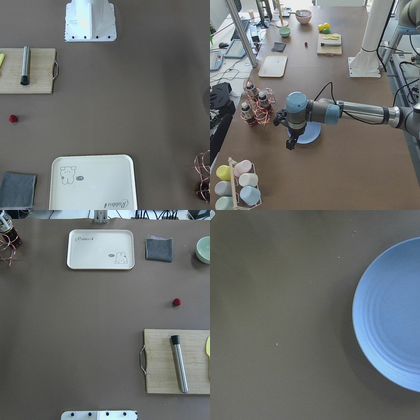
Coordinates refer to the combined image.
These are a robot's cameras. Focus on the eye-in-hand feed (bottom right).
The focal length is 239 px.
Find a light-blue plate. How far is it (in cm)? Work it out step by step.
Location: (413, 312)
Endpoints: (405, 241), (405, 387)
Size in pixels = 387 − 241 = 146 px
Actual size ≈ 21.4 cm
Distance from the camera = focal length × actual size ÷ size in pixels = 239 × 21.4 ÷ 146 = 35.0 cm
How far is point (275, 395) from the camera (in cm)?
38.5
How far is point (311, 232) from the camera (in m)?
0.391
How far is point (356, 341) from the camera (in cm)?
37.7
